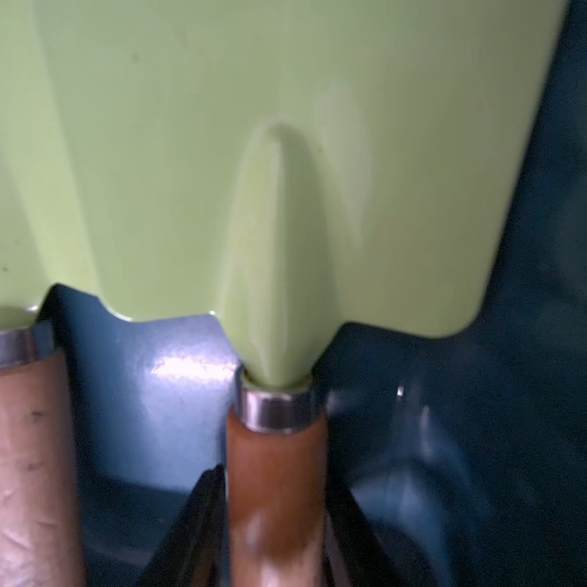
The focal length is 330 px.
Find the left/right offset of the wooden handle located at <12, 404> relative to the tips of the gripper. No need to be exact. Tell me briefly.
Just about 6cm to the left.
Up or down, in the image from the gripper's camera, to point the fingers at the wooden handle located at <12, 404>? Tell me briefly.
Up, in the image.
